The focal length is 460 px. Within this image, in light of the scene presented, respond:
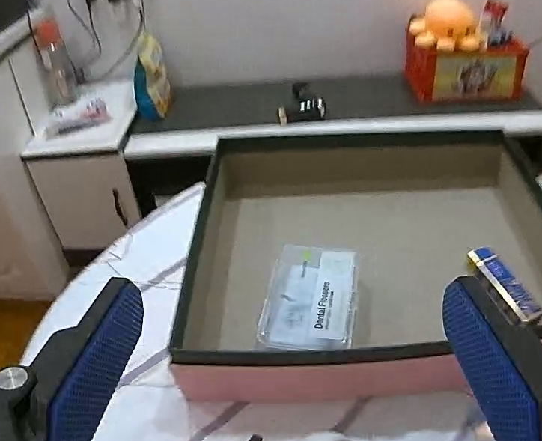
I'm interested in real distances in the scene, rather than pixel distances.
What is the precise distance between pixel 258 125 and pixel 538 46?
3.269ft

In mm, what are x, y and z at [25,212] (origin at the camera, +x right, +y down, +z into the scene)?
(-667, -5, 1132)

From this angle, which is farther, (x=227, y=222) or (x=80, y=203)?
(x=80, y=203)

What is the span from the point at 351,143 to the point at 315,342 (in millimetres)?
212

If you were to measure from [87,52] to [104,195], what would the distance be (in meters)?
0.478

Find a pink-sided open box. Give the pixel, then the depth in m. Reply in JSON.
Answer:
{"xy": [299, 373], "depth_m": 0.259}

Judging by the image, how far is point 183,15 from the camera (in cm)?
123.8

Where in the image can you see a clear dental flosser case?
(309, 308)

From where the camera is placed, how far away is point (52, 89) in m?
1.243

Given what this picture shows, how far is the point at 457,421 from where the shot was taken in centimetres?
25.7

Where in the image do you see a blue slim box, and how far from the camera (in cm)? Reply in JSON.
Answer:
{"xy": [504, 284], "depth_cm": 31.1}

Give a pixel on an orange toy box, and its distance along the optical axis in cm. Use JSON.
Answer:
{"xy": [466, 61], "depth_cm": 111.1}

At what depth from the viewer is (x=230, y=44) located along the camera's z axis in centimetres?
130.3

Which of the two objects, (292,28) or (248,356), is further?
(292,28)

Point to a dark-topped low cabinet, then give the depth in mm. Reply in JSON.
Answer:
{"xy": [358, 103], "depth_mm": 1213}

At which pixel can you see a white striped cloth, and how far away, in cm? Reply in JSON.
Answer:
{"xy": [150, 384], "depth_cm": 29.8}

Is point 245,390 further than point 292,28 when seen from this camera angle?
No

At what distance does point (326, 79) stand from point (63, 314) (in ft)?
3.816

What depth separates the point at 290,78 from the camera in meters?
1.378

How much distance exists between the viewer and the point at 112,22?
122.9cm

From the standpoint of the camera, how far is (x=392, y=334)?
1.023 feet

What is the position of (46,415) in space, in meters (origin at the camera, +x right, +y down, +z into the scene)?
(-0.039, 0.035, 0.069)

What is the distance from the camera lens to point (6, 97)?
3.362ft
